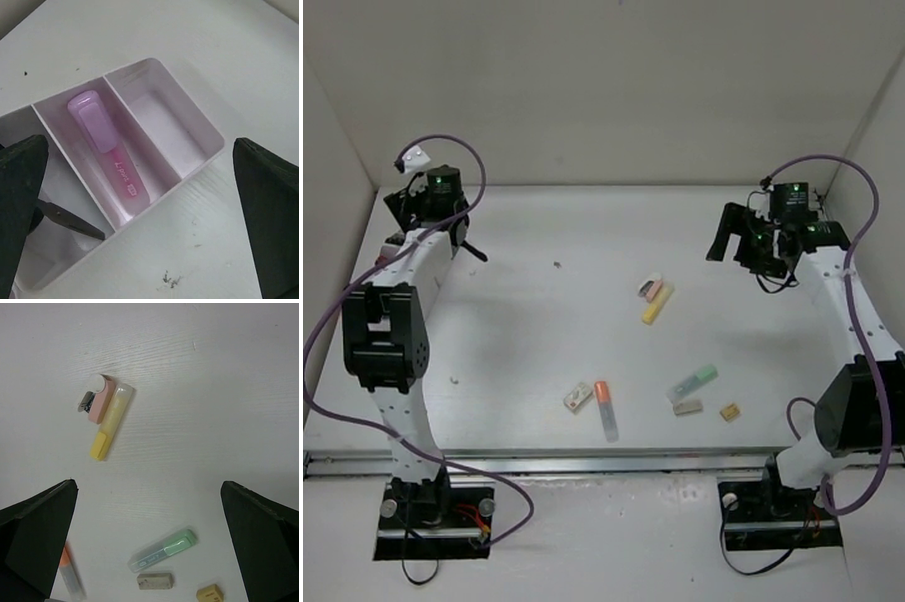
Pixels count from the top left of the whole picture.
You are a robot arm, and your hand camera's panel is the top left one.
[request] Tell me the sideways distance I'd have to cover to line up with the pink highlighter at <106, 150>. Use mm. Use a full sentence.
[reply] The horizontal offset in the image from the tool tip to the pink highlighter at <106, 150> is 27 mm to the left.
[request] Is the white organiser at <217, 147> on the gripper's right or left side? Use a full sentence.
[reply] To grasp the white organiser at <217, 147>, the jaws have to slide right.
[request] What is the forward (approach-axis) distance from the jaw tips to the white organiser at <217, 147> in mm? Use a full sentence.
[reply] In the gripper's forward direction, the gap from the tips to the white organiser at <217, 147> measures 55 mm.
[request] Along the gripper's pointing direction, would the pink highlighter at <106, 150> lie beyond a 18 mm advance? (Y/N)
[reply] Y
